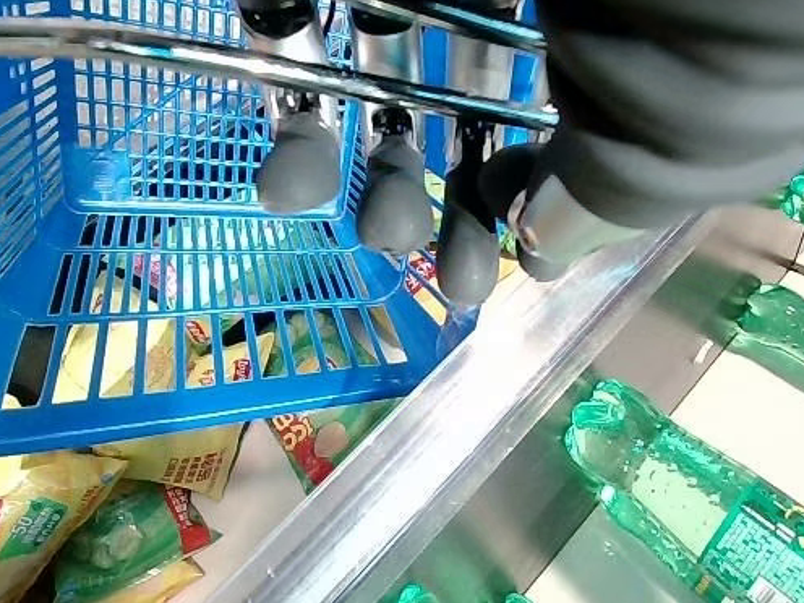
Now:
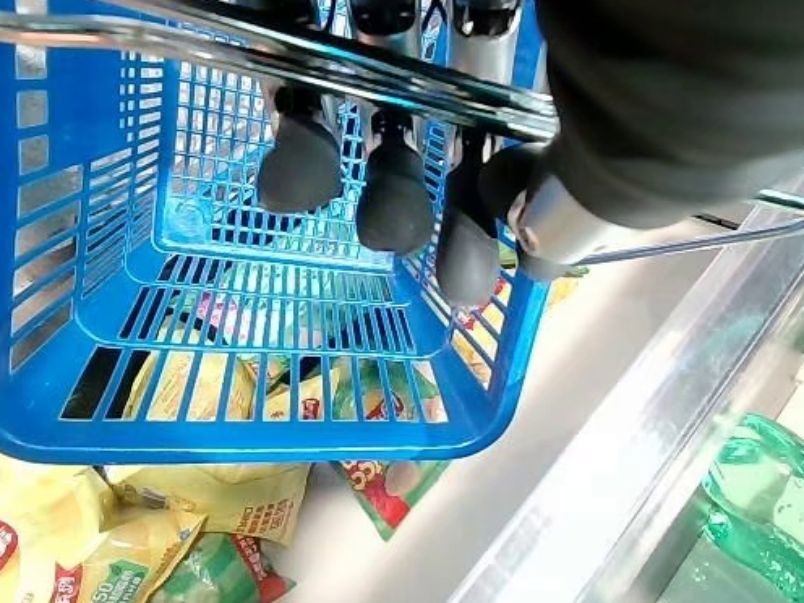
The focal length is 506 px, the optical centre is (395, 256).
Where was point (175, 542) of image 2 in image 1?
[97, 484]
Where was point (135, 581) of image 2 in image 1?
[54, 517]
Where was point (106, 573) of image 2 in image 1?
[25, 508]
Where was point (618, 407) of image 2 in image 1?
[471, 362]
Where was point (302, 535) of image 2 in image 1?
[231, 490]
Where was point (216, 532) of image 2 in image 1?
[142, 480]
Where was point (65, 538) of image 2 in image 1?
out of view
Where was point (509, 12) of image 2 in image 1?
on the gripper
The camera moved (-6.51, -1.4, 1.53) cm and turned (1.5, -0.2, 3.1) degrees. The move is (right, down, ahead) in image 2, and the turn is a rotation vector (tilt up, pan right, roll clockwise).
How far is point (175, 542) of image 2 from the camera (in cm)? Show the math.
Same point in image 1: (97, 484)
Lens distortion: small
With the camera's turn undone = (97, 484) rotated by (-1.5, 0.2, -3.1) degrees = (109, 516)
Disparity in x = 109 − 175 = -66 px
Pixels from centre = 109 − 395 = -286 px
Depth = (focal length × move right − pixels from centre × move ahead) / disparity = (506 × (-6.51) − (-286) × 1.53) / (-66) = (-3294.06 − (-437.58)) / (-66) = -2856.48 / (-66) = 43.3 cm
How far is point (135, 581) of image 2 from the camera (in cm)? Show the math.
Same point in image 1: (54, 517)
Lens distortion: small
With the camera's turn undone = (54, 517) rotated by (-1.5, 0.2, -3.1) degrees = (67, 552)
Disparity in x = 67 − 135 = -68 px
Pixels from centre = 67 − 395 = -328 px
Depth = (focal length × move right − pixels from centre × move ahead) / disparity = (506 × (-6.51) − (-328) × 1.53) / (-68) = (-3294.06 − (-501.84)) / (-68) = -2792.22 / (-68) = 41.1 cm
